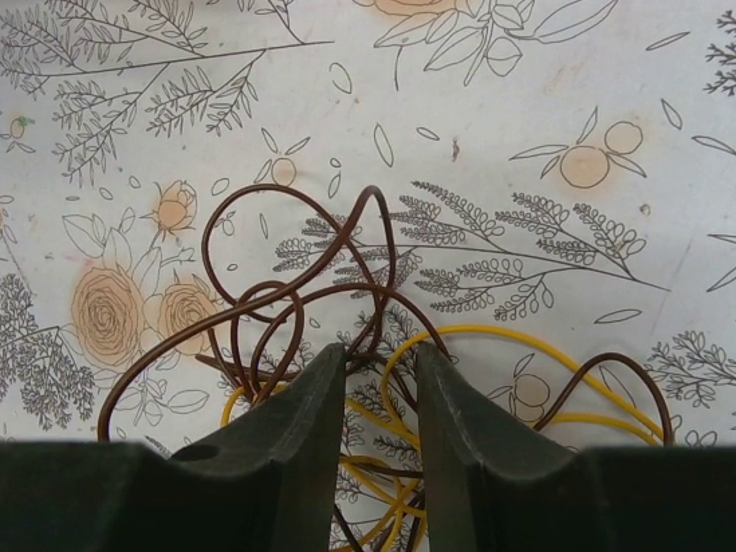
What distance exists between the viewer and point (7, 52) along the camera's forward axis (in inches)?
8.66

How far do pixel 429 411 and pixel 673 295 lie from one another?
0.220ft

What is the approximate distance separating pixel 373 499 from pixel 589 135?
0.123 meters

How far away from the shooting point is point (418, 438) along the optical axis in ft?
0.505

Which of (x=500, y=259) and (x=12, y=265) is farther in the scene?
(x=12, y=265)

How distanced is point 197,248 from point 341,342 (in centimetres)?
6.3

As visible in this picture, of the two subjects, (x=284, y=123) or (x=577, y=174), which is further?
(x=284, y=123)

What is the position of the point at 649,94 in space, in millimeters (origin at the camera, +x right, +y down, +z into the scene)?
(67, -43, 123)

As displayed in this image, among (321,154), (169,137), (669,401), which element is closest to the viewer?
(669,401)

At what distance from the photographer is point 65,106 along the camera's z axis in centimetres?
20.8

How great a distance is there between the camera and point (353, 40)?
0.508 feet

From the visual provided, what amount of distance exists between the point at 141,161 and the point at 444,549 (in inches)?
6.65

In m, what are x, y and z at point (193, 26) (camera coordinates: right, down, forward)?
(-0.058, -0.084, 0.179)

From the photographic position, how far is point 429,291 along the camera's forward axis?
0.150 m

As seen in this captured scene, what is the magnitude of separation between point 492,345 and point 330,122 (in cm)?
8.1

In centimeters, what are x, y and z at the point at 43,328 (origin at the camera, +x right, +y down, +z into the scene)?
(-13.7, 2.2, 22.4)

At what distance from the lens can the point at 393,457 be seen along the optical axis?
16.0cm

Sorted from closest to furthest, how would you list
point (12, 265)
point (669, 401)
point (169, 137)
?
point (669, 401) → point (169, 137) → point (12, 265)

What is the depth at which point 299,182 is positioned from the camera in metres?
0.166

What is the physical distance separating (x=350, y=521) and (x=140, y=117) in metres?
0.158

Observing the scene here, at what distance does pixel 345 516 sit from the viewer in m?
0.168

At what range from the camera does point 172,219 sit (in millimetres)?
189

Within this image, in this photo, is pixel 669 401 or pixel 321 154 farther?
pixel 321 154
